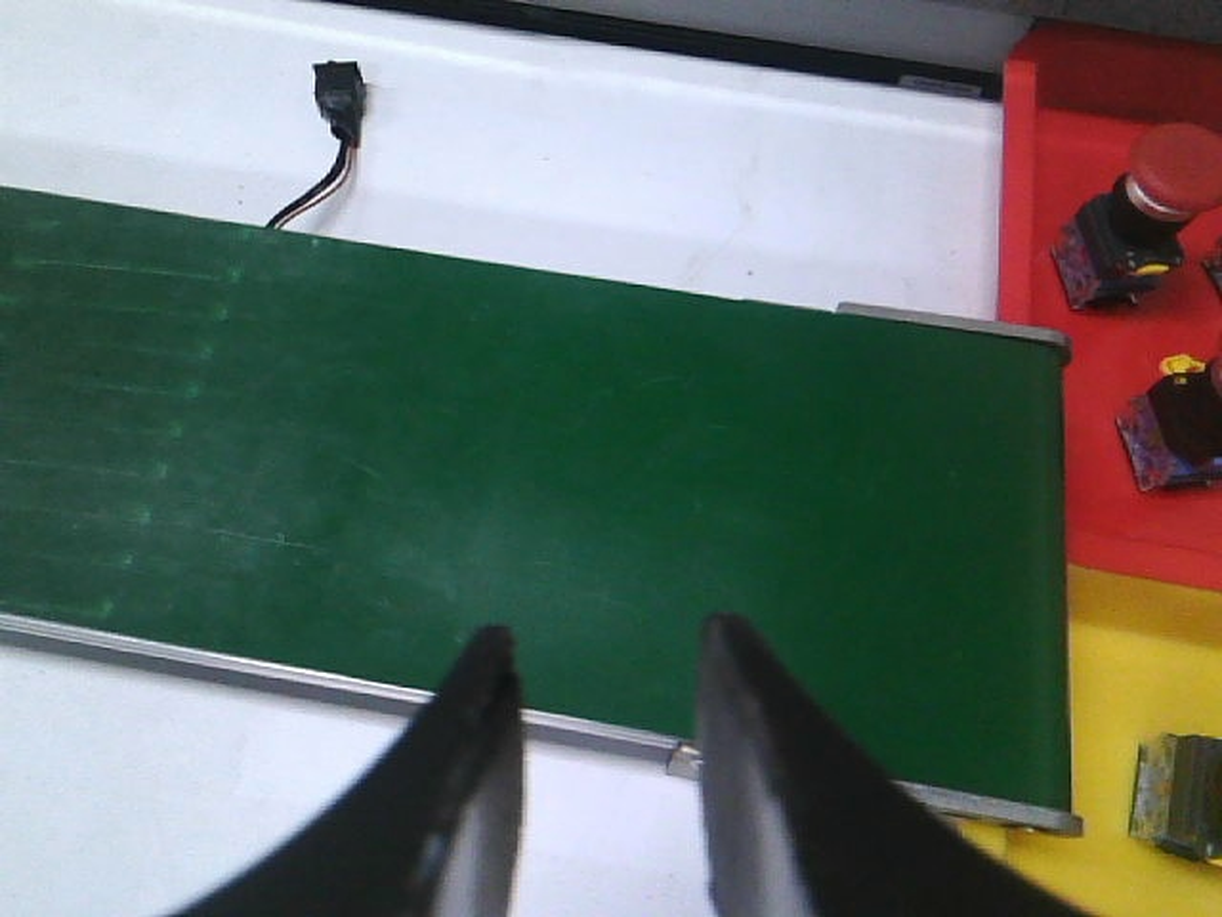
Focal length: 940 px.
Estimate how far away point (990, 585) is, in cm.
28.4
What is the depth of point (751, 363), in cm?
31.3
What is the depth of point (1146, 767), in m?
0.317
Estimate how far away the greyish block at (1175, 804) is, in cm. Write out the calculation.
True size ≈ 3.6 cm
Endpoints: (1175, 734), (1175, 854)
Size in the image = 854 - 734 = 120 px
Depth = focal length * true size / size in the image = 940 * 3.6 / 120 = 28.2 cm
